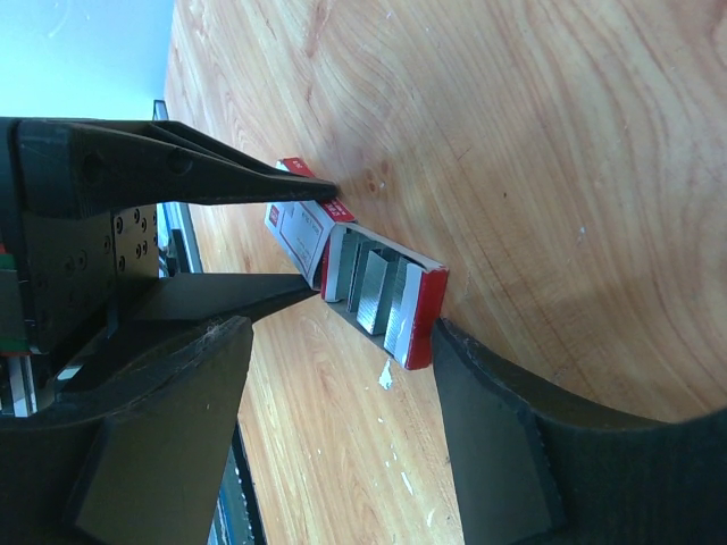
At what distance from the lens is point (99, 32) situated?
0.498 metres

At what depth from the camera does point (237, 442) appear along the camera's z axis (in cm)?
37.9

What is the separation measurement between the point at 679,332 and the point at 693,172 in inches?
1.29

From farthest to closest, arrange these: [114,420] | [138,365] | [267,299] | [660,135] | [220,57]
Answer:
[220,57] → [267,299] → [138,365] → [660,135] → [114,420]

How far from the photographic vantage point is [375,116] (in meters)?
0.177

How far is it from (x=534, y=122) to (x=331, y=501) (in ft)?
0.688

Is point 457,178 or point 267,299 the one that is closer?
point 457,178

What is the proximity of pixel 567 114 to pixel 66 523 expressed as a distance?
128mm

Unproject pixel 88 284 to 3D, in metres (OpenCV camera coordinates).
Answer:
(-0.087, 0.005, 0.140)

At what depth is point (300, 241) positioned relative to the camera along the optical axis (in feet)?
0.706

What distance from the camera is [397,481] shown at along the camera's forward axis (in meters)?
0.181

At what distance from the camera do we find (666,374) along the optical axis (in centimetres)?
9.4

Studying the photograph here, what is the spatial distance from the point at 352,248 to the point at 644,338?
11.4 cm

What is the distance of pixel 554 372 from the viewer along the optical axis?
117 mm

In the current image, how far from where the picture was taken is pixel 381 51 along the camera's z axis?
172 mm

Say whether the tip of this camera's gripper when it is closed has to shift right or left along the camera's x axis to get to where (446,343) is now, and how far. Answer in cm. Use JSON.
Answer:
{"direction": "right", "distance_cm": 3.1}

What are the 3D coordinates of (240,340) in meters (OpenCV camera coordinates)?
(-0.037, 0.022, 0.137)

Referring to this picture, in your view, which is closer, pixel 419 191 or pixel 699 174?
pixel 699 174

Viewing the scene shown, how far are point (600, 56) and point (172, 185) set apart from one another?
0.408ft

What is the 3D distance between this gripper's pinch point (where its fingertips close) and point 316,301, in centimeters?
8.6

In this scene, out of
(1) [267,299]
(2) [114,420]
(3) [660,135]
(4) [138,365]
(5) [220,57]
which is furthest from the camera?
(5) [220,57]

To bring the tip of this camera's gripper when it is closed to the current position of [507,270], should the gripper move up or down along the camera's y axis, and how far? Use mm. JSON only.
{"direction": "up", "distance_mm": 19}

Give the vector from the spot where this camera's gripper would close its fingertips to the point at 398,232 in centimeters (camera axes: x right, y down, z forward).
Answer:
(2.1, -3.4, 2.1)

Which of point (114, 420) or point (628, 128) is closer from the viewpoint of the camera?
point (114, 420)

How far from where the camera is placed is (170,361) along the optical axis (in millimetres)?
102

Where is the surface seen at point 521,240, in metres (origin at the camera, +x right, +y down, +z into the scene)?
(0.045, -0.008, 0.123)

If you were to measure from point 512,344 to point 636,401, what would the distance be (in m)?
0.035
